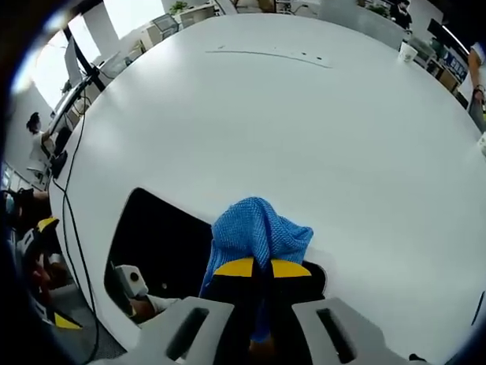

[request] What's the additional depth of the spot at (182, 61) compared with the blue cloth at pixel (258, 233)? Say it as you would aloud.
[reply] Nineteen centimetres.
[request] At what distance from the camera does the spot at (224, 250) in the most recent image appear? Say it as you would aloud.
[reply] Eleven centimetres.
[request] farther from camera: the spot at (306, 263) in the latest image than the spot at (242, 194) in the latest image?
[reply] No.
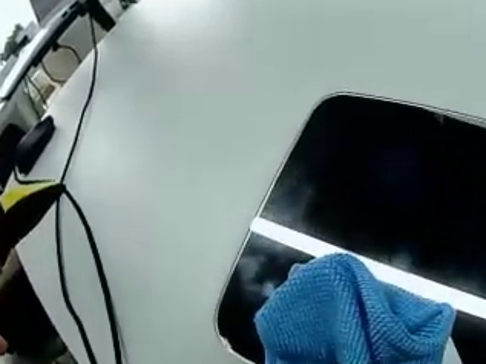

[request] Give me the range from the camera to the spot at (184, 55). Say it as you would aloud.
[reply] Thirty-three centimetres.
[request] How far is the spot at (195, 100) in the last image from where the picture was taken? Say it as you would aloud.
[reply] Twenty-seven centimetres.
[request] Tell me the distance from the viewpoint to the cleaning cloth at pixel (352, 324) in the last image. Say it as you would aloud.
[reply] Nine centimetres.
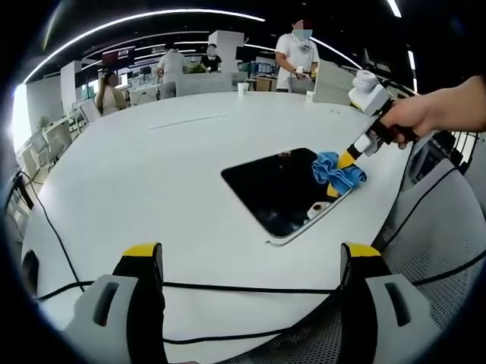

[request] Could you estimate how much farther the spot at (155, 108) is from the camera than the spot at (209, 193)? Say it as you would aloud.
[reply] Fifty-six centimetres.
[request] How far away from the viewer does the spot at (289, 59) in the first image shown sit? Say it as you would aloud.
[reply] Twenty-four centimetres.
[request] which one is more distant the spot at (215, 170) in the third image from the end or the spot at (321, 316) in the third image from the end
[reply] The spot at (215, 170) in the third image from the end.
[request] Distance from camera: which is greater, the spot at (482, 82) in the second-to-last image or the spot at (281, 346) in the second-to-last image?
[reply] The spot at (482, 82) in the second-to-last image.
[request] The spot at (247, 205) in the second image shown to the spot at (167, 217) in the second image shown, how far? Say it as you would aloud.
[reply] Six centimetres.
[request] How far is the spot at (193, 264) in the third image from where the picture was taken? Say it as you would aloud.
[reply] Sixteen centimetres.
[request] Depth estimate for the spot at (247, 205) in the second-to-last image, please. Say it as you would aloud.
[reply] Nineteen centimetres.
